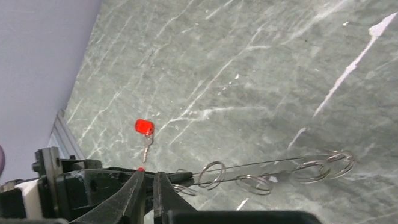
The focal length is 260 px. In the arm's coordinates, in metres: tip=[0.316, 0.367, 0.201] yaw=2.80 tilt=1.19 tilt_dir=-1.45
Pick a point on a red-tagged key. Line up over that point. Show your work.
Red-tagged key: pixel (144, 127)
Where the gripper would land: (287, 174)
Offset right in the image ≈ -0.225 m
Offset up in the image ≈ 0.076 m
Image right, in the arm's axes = (cos(yaw), sin(yaw)) = (cos(2.80), sin(2.80)) = (-0.942, 0.335)
Image up, in the arm's axes = (-sin(yaw), cos(yaw)) = (-0.335, -0.942)
Move = offset right × image right + offset up × image up = -0.225 × (-0.942, 0.335) + 0.076 × (-0.335, -0.942) = (0.186, -0.147) m
Goal = tip + move = (0.316, 0.367) + (0.186, -0.147) = (0.502, 0.220) m
Distance to move = √(0.186² + (-0.147)²) = 0.237 m
Lined up already (within 0.02 m)? 0.237 ≥ 0.02, so no
